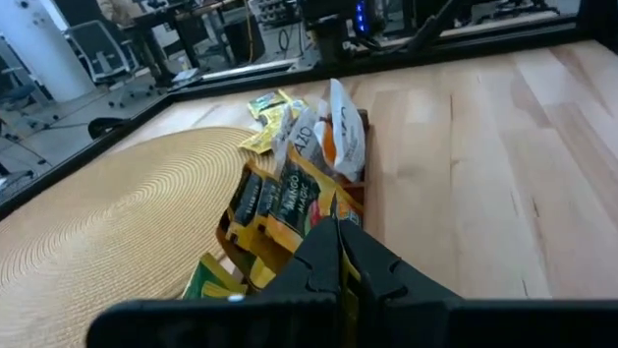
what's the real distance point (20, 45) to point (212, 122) 613.7 centimeters
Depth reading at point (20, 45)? 471.1 centimeters
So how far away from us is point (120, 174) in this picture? 43.9 centimeters
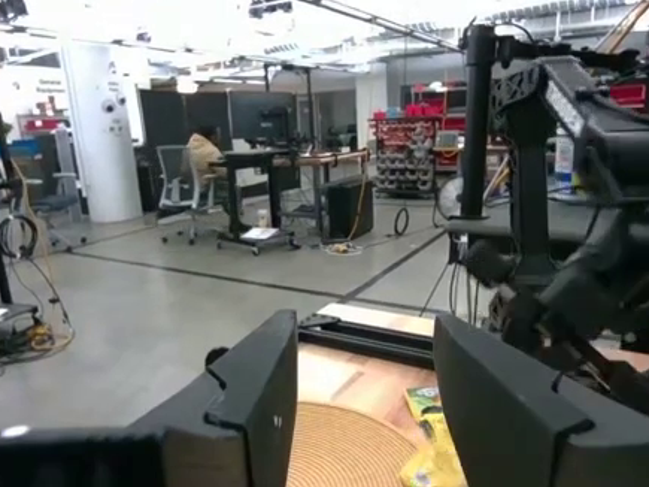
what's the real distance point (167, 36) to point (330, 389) 602.4 centimeters
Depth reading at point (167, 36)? 575.8 centimeters
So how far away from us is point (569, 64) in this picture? 54.2 centimeters
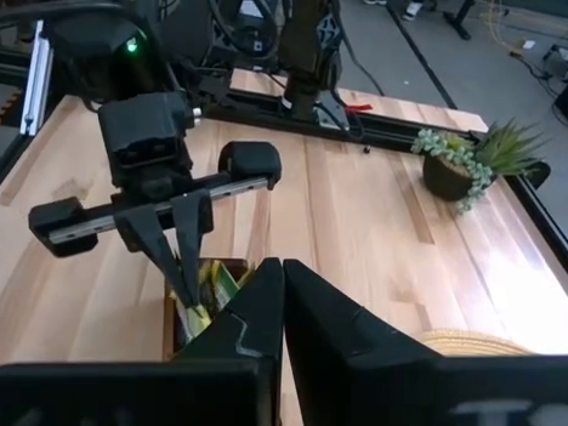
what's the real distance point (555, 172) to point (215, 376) 294.3 centimeters
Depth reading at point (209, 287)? 33.1 centimeters
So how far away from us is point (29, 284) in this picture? 35.3 centimeters
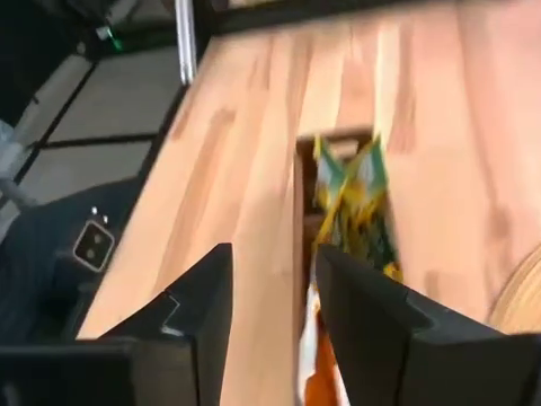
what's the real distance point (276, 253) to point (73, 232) 21.0 centimeters
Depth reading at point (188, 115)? 52.2 centimeters
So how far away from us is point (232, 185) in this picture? 42.1 centimeters
